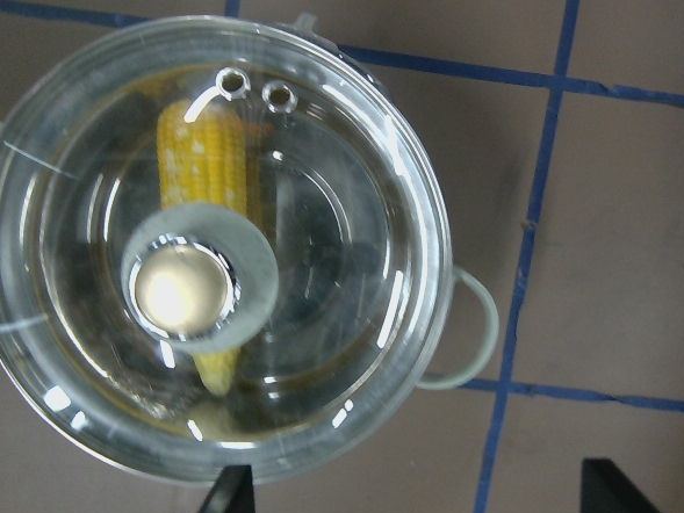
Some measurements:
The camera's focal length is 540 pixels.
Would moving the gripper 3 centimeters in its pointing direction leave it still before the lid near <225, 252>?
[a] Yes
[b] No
a
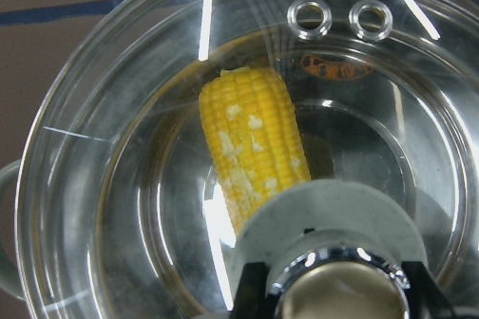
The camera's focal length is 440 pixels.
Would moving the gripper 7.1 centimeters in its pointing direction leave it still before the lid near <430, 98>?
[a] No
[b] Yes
b
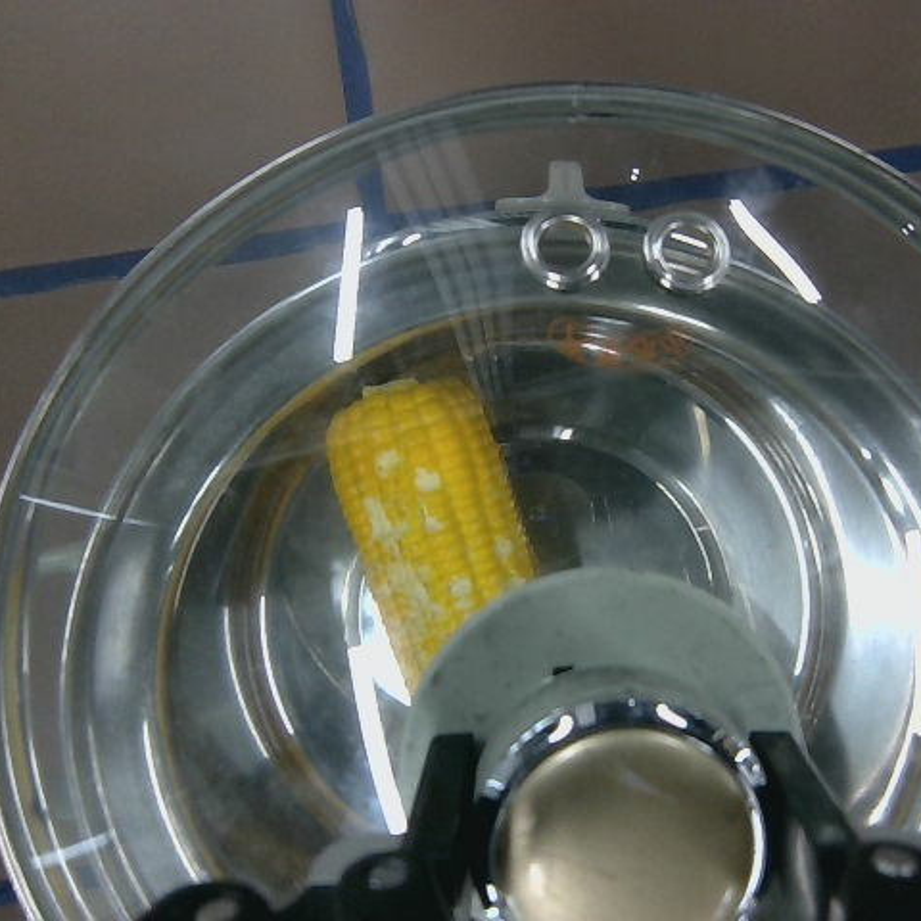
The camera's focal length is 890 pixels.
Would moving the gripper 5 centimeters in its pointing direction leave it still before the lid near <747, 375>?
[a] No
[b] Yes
b
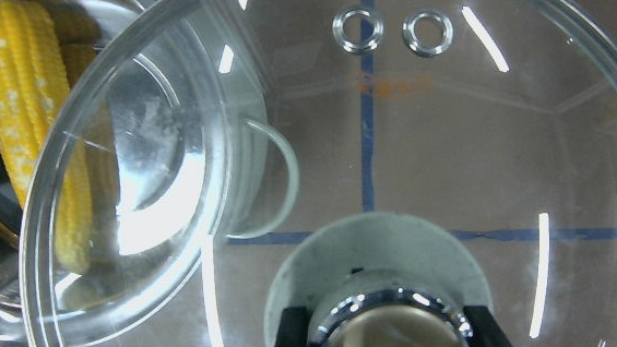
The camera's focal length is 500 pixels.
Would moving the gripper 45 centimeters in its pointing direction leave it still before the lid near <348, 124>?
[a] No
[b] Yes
a
